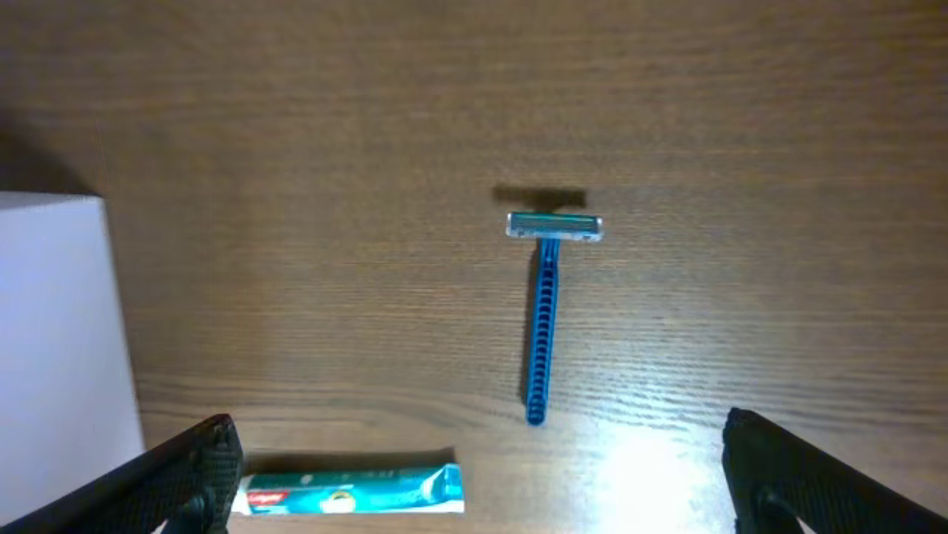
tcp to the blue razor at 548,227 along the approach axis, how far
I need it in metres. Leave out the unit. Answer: 0.137
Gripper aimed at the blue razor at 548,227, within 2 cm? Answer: No
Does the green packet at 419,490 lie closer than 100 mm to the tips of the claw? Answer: No
